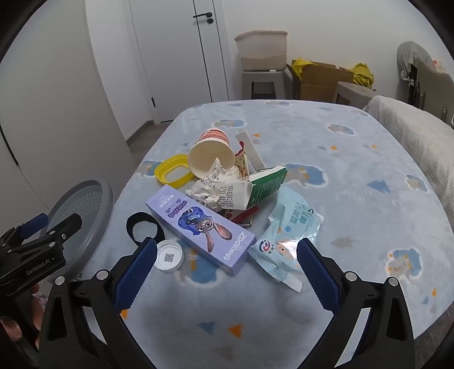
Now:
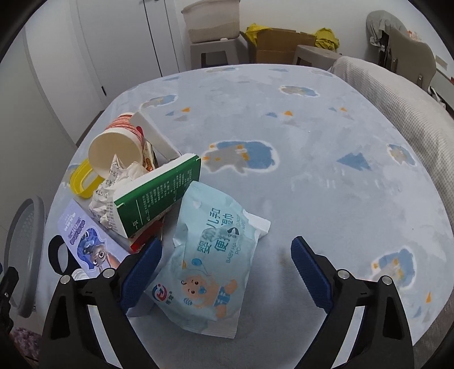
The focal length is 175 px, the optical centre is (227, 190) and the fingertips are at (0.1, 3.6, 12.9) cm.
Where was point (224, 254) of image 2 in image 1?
[304, 225]
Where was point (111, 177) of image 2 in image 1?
[216, 173]
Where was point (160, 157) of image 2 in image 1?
[251, 167]
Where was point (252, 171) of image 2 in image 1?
[311, 186]
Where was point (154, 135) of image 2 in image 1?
[251, 150]
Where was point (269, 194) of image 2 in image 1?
[323, 201]
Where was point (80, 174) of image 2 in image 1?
[163, 169]
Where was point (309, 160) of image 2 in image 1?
[348, 182]
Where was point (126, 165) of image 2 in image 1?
[226, 167]
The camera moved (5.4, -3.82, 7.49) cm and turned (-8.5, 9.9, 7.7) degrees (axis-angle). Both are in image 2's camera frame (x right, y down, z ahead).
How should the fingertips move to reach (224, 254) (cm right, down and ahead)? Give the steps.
Same point in image 1: (304, 225)
Lens distortion: small
Corrected for the turn = (304, 225) rotated by (8.5, -9.9, -7.7) degrees = (271, 189)
Disparity in y = 189 - 254 = -65 px
Pixels from centre = 189 - 190 = -1 px
Depth = (focal length * move down - pixels from centre * move ahead) / disparity = (175 * (-3.82) - (-1) * 7.49) / (-65) = (-668.5 - (-7.49)) / (-65) = -661.01 / (-65) = 10.2 cm
Right of the camera ≈ -0.2 cm
Down from the camera ≈ 4.0 cm
From the fingertips = (right, down, depth) - fingertips = (-0.2, 4.0, 10.2) - (0.1, 3.6, 12.9) = (-0.3, 0.4, -2.7) cm
Would the fingertips close on that exact spot? maybe
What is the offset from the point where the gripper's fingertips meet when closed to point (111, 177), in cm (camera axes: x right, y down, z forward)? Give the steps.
Same point in image 1: (216, 173)
Lens distortion: too large to triangulate
Depth ≈ 14.1 cm
Right of the camera ≈ -11.2 cm
Down from the camera ≈ -1.2 cm
From the fingertips = (right, down, depth) - fingertips = (-11.2, -1.2, 14.1) - (0.1, 3.6, 12.9) = (-11.3, -4.8, 1.2) cm
Would the fingertips close on that exact spot? no
